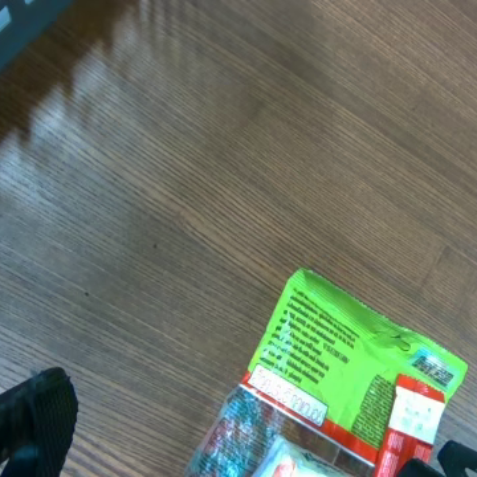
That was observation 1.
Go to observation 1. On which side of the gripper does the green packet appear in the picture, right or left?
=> right
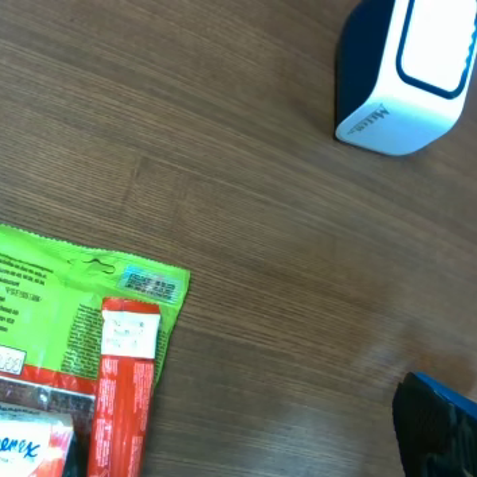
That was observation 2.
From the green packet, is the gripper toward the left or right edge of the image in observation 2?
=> right
